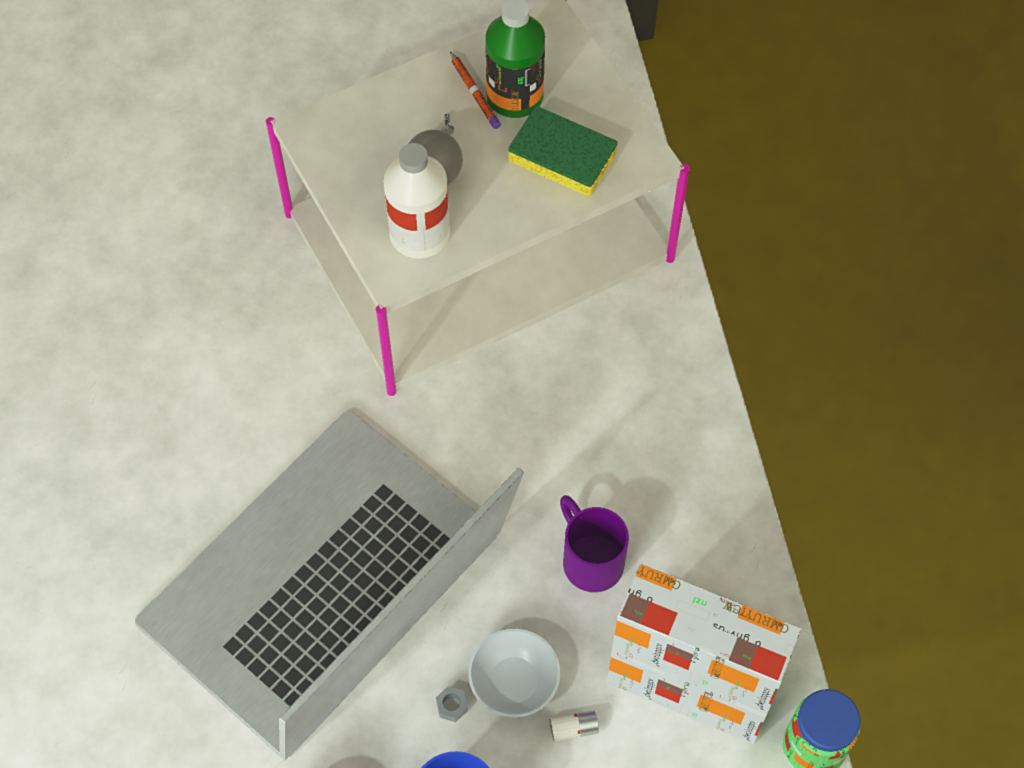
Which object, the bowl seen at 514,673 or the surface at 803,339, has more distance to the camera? the surface at 803,339
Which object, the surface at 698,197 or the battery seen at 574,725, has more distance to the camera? the surface at 698,197
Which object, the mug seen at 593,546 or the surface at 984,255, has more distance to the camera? the surface at 984,255
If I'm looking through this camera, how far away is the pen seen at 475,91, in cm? 206 cm
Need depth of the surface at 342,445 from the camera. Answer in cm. 207 cm
